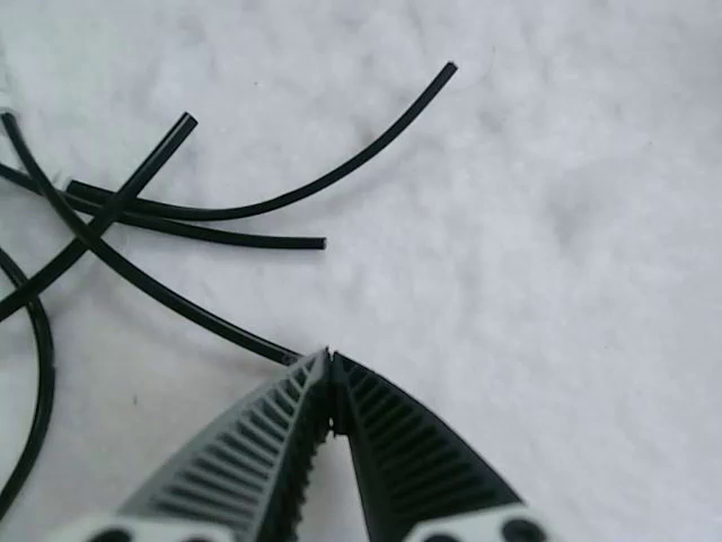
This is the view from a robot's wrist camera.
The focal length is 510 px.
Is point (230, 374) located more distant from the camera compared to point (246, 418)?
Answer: yes
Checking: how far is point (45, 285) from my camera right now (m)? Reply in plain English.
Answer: The depth of point (45, 285) is 0.141 m.
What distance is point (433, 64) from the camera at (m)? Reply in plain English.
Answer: Point (433, 64) appears at a camera distance of 0.140 m.
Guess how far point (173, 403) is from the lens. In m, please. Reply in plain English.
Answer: From the look of it, point (173, 403) is 0.140 m from the camera.
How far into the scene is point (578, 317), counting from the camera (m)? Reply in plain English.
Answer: From the look of it, point (578, 317) is 0.130 m from the camera.
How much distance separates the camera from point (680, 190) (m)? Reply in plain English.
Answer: Point (680, 190) lies at roughly 0.129 m from the camera.
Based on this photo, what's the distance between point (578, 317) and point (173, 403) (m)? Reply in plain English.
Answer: Point (173, 403) lies at a distance from point (578, 317) of about 0.109 m.
